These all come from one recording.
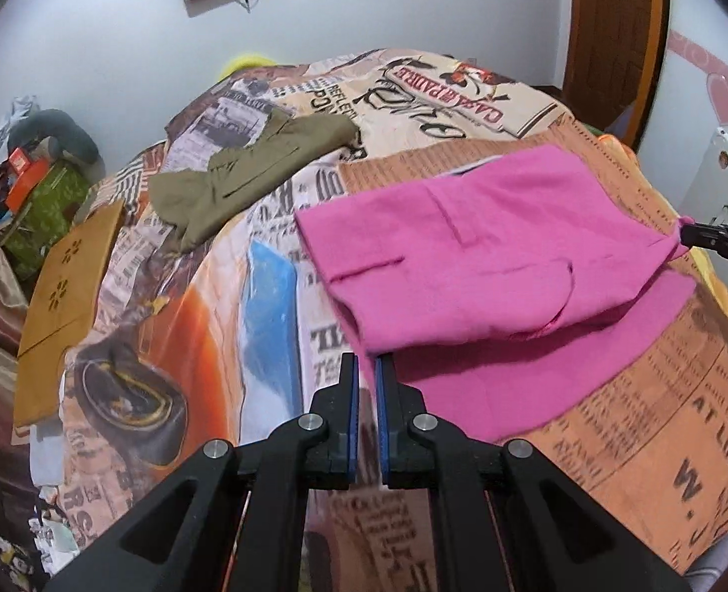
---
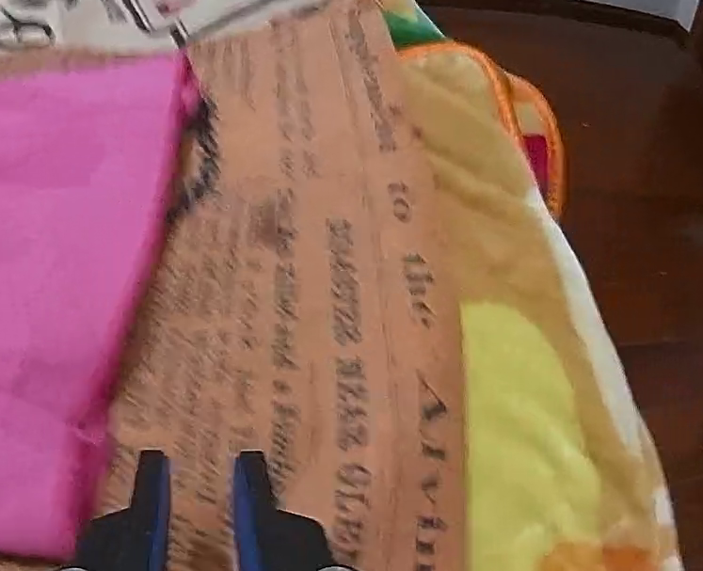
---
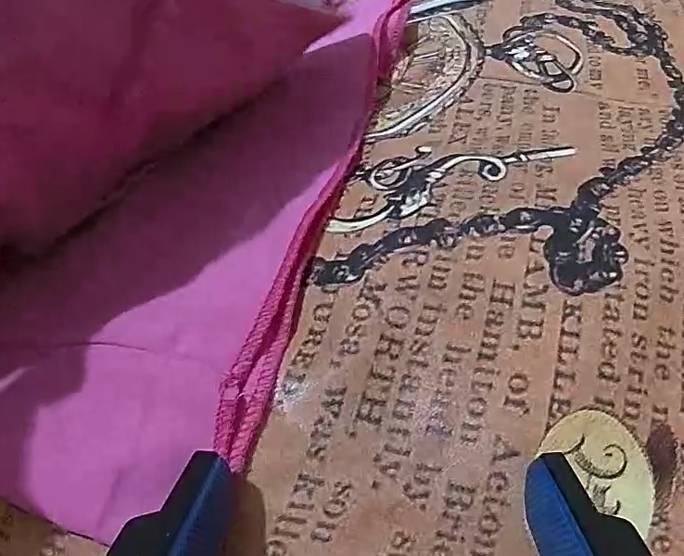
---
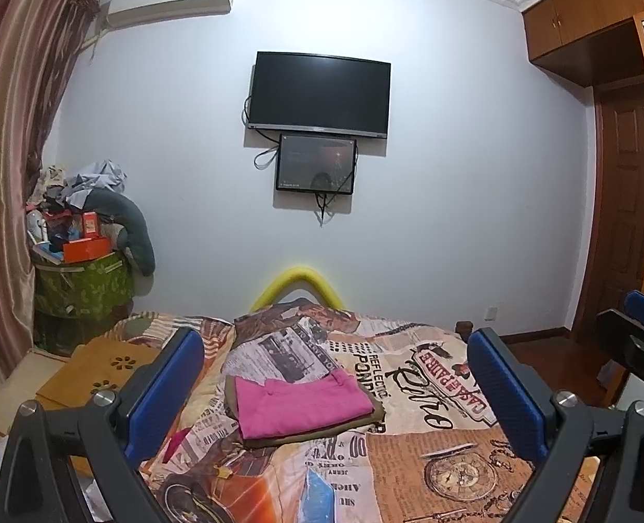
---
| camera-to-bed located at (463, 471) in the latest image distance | 429 millimeters |
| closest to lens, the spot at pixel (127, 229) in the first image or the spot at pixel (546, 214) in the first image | the spot at pixel (546, 214) in the first image |
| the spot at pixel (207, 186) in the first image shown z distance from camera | 399 millimeters |
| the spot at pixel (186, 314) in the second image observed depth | 208 millimeters |
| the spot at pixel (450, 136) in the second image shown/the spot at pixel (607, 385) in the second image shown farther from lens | the spot at pixel (450, 136) in the second image shown |
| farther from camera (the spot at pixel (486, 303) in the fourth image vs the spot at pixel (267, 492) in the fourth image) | the spot at pixel (486, 303) in the fourth image |
